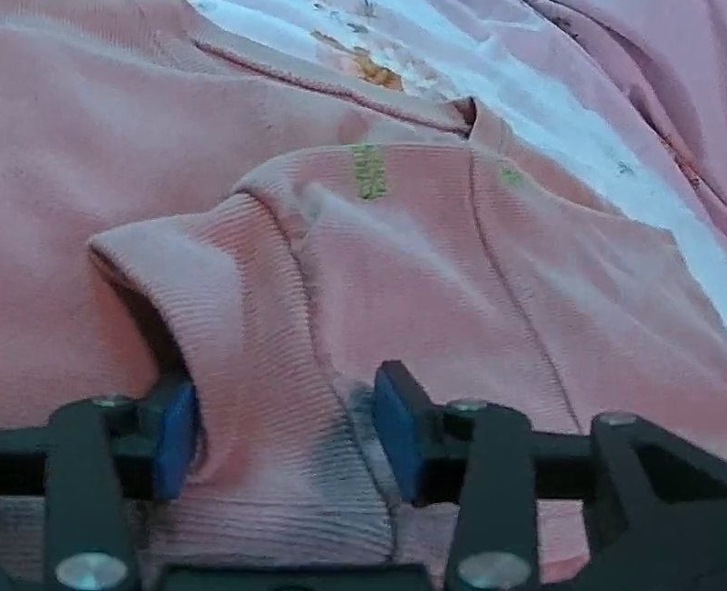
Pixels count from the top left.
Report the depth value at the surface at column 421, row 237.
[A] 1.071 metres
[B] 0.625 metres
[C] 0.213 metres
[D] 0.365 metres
[C]
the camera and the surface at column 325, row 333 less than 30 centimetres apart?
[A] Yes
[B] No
[A]
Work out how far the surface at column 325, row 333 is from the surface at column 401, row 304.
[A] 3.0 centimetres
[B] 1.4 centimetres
[A]
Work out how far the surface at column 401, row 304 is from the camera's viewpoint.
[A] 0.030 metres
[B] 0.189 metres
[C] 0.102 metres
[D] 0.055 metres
[B]
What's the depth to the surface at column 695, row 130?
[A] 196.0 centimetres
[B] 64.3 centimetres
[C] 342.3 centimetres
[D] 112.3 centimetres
[B]
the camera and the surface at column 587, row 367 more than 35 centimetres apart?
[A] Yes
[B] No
[B]
